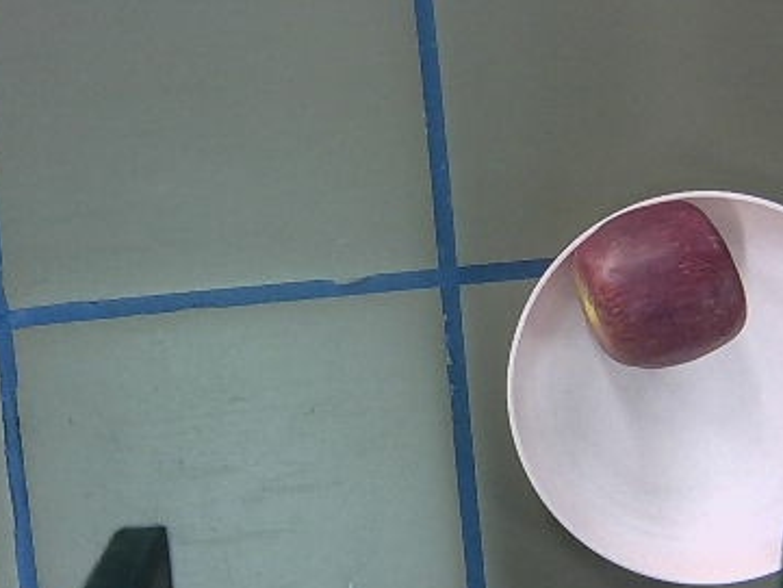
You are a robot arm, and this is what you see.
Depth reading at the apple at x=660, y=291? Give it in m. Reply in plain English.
The range from the camera to the apple at x=660, y=291 is 0.449 metres.
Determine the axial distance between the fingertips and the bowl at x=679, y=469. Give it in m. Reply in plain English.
Moving straight along its axis, the tool tip reaches the level of the bowl at x=679, y=469 after 0.353 metres.
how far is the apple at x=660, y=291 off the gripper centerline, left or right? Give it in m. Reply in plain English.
The left/right gap between the gripper fingers and the apple at x=660, y=291 measures 0.096 metres right.
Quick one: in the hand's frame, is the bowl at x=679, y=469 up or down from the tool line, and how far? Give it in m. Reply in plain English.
The gripper's vertical error to the bowl at x=679, y=469, expressed in its own frame, is 0.121 metres down.
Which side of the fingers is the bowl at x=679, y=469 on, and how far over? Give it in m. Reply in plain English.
Measured sideways from the fingers, the position of the bowl at x=679, y=469 is 0.125 metres right.
